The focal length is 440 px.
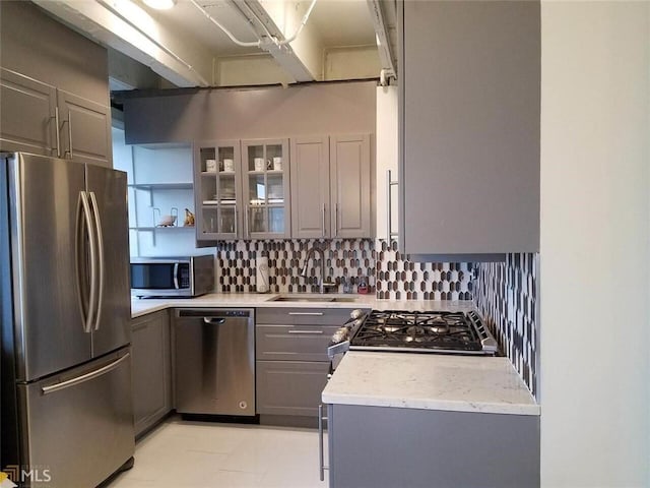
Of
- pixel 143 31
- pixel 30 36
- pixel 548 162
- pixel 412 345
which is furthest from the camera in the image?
pixel 143 31

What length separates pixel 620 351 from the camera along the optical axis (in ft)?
3.94

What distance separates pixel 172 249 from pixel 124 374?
1.52 m

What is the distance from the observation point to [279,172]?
3.38 metres

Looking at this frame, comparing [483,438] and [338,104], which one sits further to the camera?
[338,104]

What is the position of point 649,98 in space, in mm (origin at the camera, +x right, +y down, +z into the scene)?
(863, -387, 1165)

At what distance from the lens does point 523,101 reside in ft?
4.12

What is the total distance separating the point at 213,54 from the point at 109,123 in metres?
1.26

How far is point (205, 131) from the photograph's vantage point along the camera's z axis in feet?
11.3

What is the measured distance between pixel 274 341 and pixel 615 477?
2240 millimetres

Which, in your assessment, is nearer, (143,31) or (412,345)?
(412,345)

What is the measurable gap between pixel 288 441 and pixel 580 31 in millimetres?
2743

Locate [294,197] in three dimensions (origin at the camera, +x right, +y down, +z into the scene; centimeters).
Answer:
(-24, -35, 333)

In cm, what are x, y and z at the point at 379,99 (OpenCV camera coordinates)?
(39, -105, 318)

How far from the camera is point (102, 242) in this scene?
2.24 m

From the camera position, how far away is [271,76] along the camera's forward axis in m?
3.64

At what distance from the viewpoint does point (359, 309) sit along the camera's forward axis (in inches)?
116

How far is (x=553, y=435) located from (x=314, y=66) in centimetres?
281

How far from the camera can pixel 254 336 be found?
3135mm

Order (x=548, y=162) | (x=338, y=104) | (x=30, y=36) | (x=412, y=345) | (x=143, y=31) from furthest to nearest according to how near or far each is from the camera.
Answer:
1. (x=338, y=104)
2. (x=143, y=31)
3. (x=30, y=36)
4. (x=412, y=345)
5. (x=548, y=162)

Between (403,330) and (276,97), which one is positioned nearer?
(403,330)

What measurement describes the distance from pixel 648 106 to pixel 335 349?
134cm

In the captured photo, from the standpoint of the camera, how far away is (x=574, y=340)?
47.9 inches
